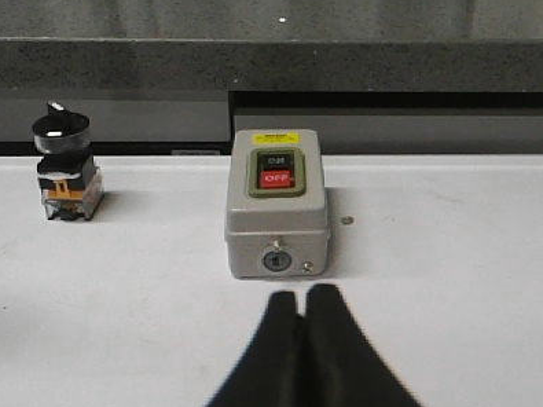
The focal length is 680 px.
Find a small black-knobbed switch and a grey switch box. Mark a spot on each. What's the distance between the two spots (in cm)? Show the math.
Small black-knobbed switch: at (63, 169), depth: about 42.7 cm
Grey switch box: at (278, 201), depth: about 38.2 cm
Offset across the image: about 13.7 cm
Depth offset = 42.7 - 38.2 = 4.5 cm
Total distance = sqrt(offset across the image^2 + depth offset^2) = sqrt(13.7^2 + 4.5^2) = 14.4 cm
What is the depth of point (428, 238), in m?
0.43
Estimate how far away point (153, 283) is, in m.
0.39
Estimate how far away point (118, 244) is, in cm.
42.9
